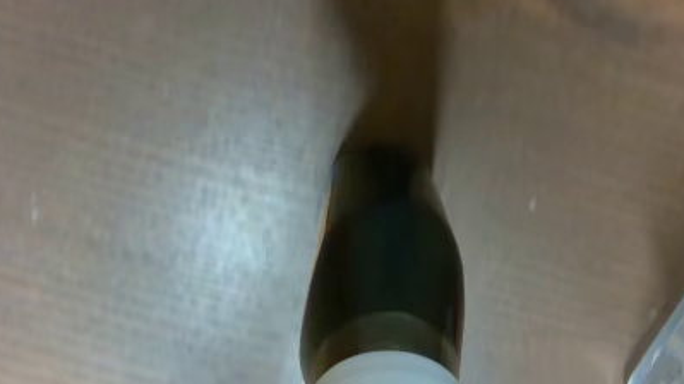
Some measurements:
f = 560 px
(1) What's the depth to the surface at (674, 275) (mm)? A rough figure will do. Reply in plain English.
Solution: Approximately 183 mm.
(2) What is the distance between the camera and the surface at (487, 242) (mm)? A rough figure will do. Reply in plain English.
Solution: Looks like 180 mm.
(3) Please tell me the depth of the surface at (223, 64) as seen from the camera. I need it in mm. A rough figure will do. Reply in plain English.
Solution: 164 mm or so.
(4) The surface at (47, 35) — depth (mm)? A rough figure will do. Reply in plain English.
Solution: The camera is 163 mm from the surface at (47, 35).
